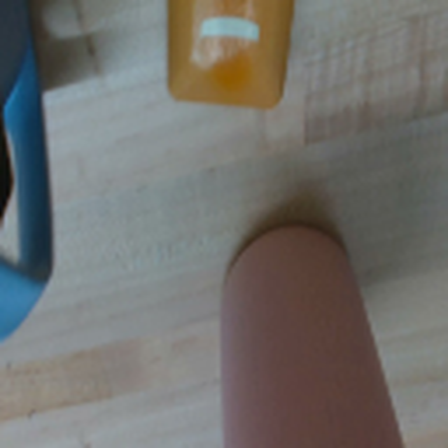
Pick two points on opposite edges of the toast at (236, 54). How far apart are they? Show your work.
True span ≈ 4.0 cm
Endpoints: (169, 54), (285, 54)
Span in the image = 285 − 169 = 116 px
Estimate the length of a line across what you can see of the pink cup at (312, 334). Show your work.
True span ≈ 6.2 cm
Endpoints: (222, 334), (369, 334)
Span in the image = 369 − 222 = 147 px
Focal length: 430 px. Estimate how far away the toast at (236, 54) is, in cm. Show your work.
Distance = focal length × true span ÷ span in the image = 430 × 4.0 ÷ 116 = 14.8 cm
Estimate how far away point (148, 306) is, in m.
0.23
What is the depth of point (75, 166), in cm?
18.7
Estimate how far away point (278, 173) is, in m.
0.20
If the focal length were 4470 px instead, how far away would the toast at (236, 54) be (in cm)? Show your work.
Distance = focal length × true span ÷ span in the image = 4470 × 4.0 ÷ 116 = 154.1 cm
